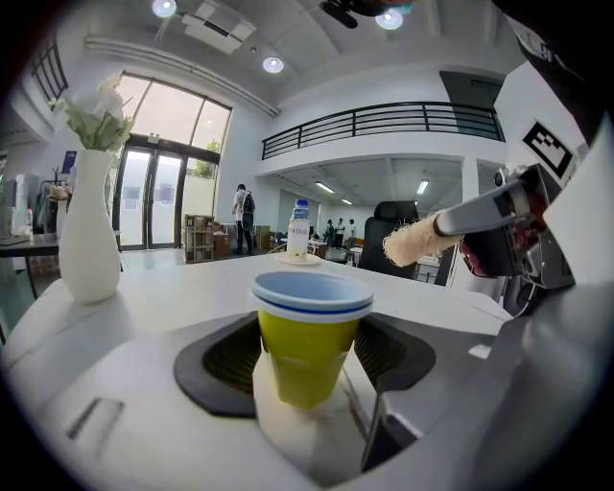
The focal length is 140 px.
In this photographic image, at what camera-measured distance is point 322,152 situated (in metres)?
2.929

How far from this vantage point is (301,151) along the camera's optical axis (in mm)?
3249

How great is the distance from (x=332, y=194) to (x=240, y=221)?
13.148 feet

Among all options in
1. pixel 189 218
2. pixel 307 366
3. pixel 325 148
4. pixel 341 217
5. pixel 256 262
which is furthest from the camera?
pixel 341 217

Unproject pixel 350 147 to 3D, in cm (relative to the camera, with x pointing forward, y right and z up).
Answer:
(256.5, 92.2, 194.4)

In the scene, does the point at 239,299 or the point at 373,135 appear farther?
the point at 373,135

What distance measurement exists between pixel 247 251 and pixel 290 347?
401.1 centimetres

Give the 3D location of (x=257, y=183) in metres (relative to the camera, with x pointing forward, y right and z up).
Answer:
(4.445, -1.565, 1.941)

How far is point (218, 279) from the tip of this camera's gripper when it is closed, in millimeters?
230

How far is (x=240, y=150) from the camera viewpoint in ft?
12.188

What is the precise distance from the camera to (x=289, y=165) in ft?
11.439

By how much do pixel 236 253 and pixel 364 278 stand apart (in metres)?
3.555

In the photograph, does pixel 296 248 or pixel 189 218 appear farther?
pixel 189 218

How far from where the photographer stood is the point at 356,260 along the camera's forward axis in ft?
4.797

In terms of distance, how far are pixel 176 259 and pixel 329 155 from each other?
3.850m

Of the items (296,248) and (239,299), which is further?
(296,248)

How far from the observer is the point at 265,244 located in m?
4.723

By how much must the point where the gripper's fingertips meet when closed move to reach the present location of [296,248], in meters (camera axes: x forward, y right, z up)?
(0.333, -0.034, 0.034)

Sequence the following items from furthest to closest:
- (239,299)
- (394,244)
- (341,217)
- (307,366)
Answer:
(341,217), (239,299), (394,244), (307,366)

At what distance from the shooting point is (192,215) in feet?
7.276

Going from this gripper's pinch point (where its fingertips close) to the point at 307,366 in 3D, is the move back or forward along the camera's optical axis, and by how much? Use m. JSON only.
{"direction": "back", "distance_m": 0.035}

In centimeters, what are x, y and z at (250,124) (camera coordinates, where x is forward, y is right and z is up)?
(373.2, -174.8, 381.9)

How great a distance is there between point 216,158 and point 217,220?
1.769m

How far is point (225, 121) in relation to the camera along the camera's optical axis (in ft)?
10.774

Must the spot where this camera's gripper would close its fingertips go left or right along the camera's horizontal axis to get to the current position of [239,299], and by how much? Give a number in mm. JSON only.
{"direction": "left", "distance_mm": 110}

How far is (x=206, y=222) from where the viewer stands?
7.992 feet

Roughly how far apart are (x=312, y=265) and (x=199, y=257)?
2853mm
